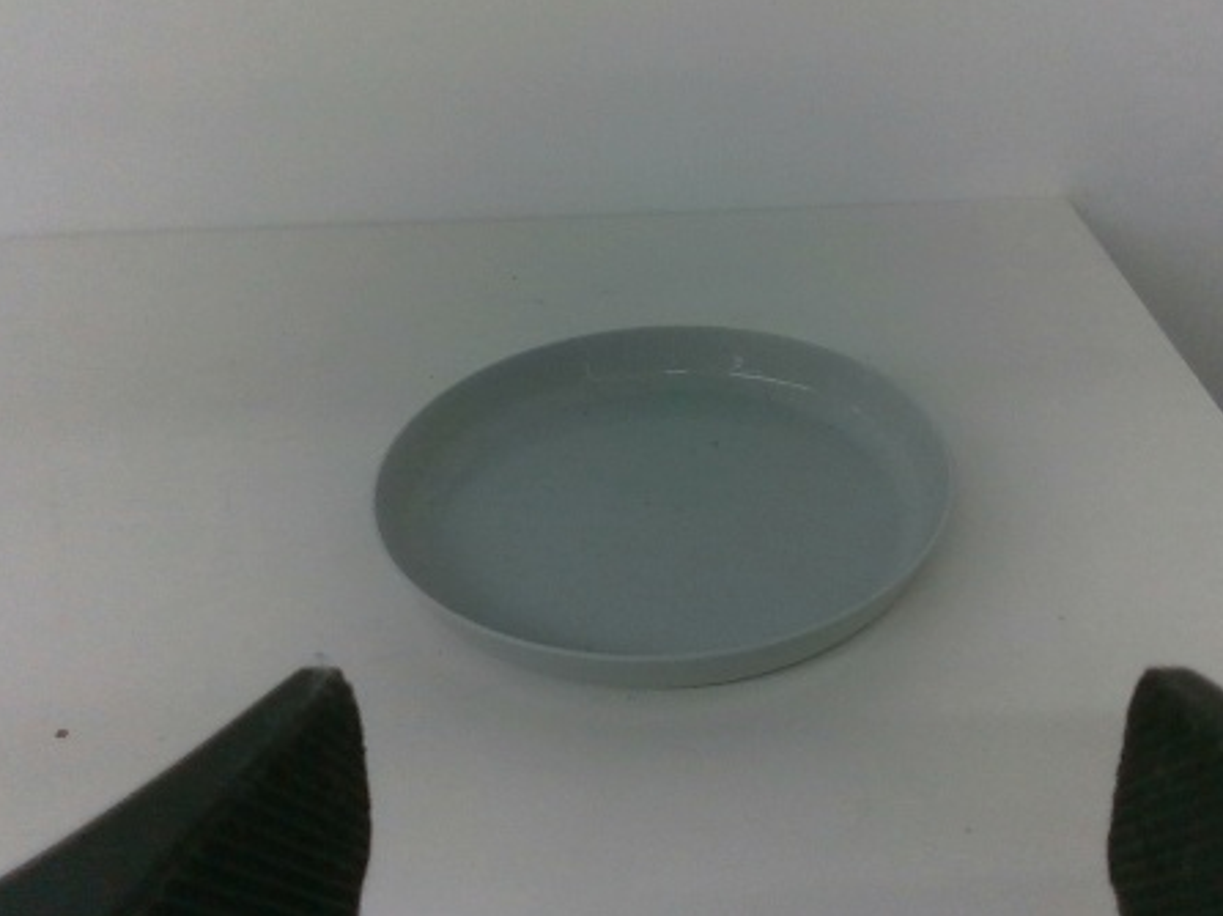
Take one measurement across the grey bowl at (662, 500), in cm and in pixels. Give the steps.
Real size ≈ 17.8 cm
Edges: (377, 507), (947, 507)
Size in pixels = 947 − 377 = 570 px
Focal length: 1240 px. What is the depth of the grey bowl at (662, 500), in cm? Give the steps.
Depth = focal length × real size / size in pixels = 1240 × 17.8 / 570 = 38.7 cm
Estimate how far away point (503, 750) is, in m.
0.326
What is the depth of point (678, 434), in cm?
43.8
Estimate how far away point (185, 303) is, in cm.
54.5
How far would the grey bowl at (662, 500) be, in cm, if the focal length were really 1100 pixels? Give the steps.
Depth = focal length × real size / size in pixels = 1100 × 17.8 / 570 = 34.4 cm
